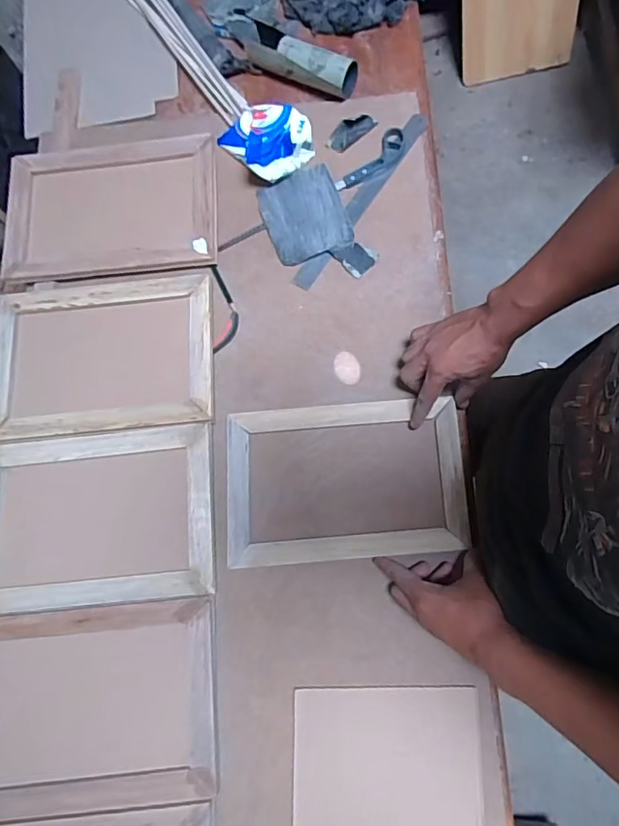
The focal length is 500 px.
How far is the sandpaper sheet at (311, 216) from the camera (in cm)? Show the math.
Endpoints: (295, 171), (329, 252)
Physical size ~ 12.6 cm
Size in the image = sqrt((329 - 295)**2 + (252 - 171)**2) = 88 px
Distance = focal length * physical size / size in the image = 500 * 12.6 / 88 = 71.6 cm
